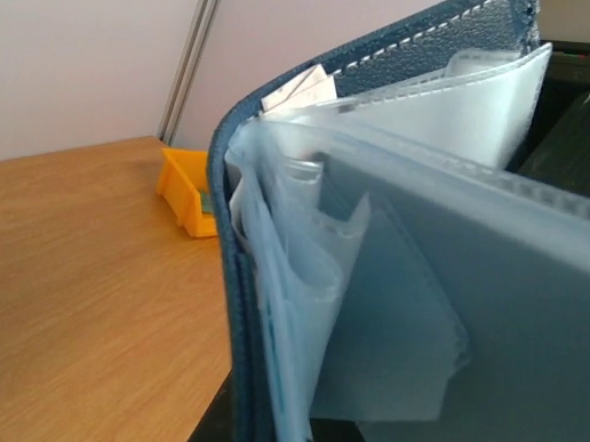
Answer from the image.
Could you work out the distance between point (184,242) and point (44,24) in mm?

About 378mm.

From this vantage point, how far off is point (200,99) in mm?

About 951mm.

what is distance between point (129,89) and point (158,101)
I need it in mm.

About 92mm.

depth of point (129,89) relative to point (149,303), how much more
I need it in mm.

About 257mm.

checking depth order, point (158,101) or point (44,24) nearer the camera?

Point (44,24).

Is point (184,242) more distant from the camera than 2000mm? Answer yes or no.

No.

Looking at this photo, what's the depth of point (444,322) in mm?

About 87mm.

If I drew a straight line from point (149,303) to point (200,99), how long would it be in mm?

About 522mm.

